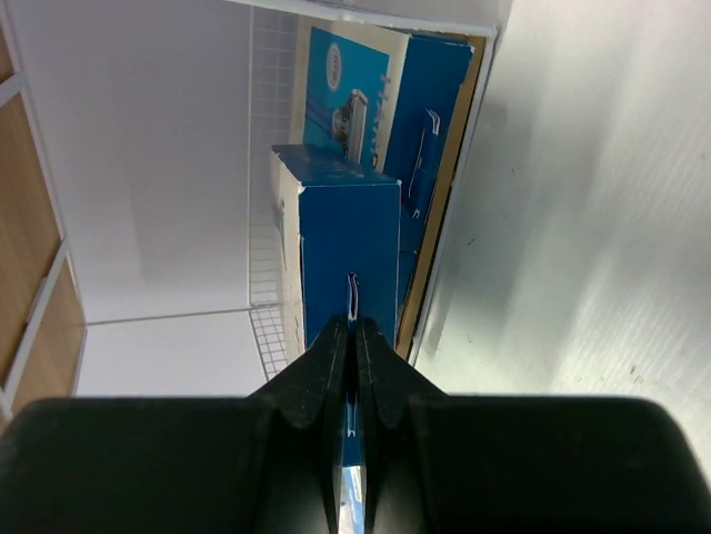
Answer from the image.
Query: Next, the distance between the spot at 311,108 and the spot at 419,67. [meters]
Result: Around 0.142 meters.
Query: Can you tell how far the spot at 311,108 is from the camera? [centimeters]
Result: Roughly 32.4 centimeters from the viewpoint.
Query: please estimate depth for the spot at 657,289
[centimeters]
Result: Roughly 14.7 centimeters from the viewpoint.
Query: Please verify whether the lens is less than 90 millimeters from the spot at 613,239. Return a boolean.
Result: false
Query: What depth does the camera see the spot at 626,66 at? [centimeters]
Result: Somewhere near 15.1 centimeters.
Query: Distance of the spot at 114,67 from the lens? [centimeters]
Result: I'd say 33.4 centimeters.
